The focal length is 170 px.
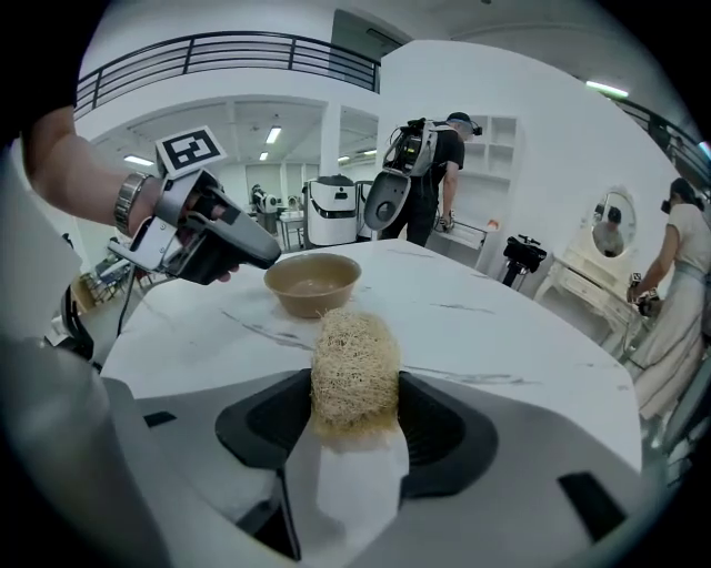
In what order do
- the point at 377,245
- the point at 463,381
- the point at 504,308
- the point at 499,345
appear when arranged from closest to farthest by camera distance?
the point at 463,381 → the point at 499,345 → the point at 504,308 → the point at 377,245

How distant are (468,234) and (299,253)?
148.4 centimetres

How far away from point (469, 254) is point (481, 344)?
2098mm

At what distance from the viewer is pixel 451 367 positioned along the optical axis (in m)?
0.14

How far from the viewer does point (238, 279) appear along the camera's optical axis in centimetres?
27.4

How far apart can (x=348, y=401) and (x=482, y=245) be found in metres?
1.63

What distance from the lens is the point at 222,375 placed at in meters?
0.12

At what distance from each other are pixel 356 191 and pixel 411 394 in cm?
232.4

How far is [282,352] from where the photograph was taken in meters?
0.15

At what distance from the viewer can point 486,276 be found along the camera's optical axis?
0.32m

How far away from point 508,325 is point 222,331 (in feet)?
1.24

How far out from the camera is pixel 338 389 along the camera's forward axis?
0.08 m

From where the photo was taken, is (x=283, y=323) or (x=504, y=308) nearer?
(x=283, y=323)

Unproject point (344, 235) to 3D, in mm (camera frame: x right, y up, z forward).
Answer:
(-140, 691, 2115)

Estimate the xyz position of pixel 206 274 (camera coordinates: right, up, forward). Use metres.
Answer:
(-0.174, 0.017, 0.157)

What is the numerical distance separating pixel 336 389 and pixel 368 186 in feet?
8.41

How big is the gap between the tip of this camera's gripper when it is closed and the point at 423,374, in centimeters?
8.0

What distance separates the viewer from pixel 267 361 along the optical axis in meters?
0.14

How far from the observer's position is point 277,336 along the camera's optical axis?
169 mm

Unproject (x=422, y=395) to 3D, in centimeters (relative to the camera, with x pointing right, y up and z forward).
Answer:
(3.1, -4.9, 6.7)

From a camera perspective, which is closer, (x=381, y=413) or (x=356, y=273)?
(x=381, y=413)

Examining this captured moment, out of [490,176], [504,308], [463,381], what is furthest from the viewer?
[490,176]

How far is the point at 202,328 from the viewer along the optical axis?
16.4 cm

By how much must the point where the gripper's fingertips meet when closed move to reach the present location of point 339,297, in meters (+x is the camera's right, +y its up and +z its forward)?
(-0.010, 0.043, 0.071)

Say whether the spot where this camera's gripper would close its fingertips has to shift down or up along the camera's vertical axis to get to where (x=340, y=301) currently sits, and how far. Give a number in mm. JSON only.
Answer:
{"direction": "up", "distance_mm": 39}

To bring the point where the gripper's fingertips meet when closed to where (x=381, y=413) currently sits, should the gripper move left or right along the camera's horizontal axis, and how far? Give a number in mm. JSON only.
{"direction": "right", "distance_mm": 21}

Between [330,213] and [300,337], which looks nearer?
[300,337]
